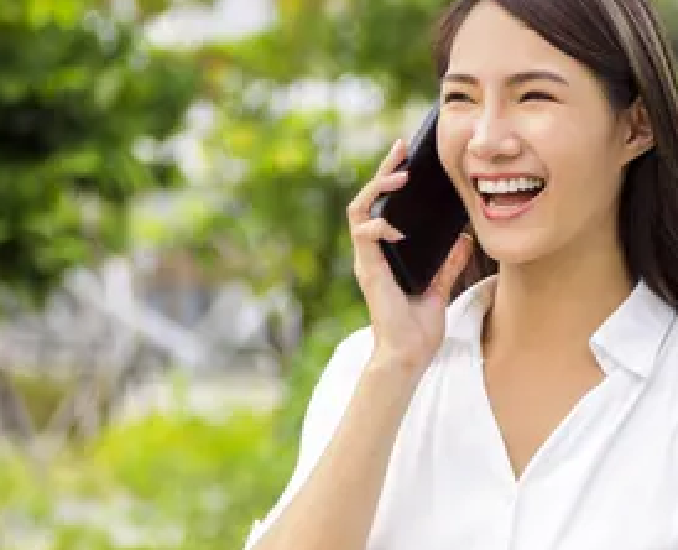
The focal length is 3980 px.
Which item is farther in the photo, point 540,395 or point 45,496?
point 45,496

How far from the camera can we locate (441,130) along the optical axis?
123 inches

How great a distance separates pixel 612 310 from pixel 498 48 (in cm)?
26

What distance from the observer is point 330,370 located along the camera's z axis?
3299mm

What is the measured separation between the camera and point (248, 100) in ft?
65.8

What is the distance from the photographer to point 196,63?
18597mm

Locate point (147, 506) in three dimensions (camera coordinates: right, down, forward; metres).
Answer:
(-0.58, 0.71, 12.15)

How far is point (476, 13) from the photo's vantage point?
10.3ft

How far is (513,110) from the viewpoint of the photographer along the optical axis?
3.08m

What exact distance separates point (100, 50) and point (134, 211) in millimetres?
10441

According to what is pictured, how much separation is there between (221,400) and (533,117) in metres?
11.2

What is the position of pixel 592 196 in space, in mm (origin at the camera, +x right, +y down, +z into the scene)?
(200, -62, 3144)

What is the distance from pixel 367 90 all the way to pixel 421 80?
914 mm

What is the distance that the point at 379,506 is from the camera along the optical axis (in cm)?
313

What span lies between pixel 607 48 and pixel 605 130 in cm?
7

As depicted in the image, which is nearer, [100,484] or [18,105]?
[100,484]

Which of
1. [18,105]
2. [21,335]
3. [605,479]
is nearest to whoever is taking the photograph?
[605,479]

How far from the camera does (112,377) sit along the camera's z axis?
1344 inches

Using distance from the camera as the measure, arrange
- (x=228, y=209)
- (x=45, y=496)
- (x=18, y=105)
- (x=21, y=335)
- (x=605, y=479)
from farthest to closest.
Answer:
1. (x=21, y=335)
2. (x=228, y=209)
3. (x=18, y=105)
4. (x=45, y=496)
5. (x=605, y=479)

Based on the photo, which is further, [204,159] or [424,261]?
[204,159]

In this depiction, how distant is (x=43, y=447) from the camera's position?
26665 millimetres

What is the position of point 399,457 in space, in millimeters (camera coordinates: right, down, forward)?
(48, 144, 3141)

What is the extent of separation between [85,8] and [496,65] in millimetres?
12738
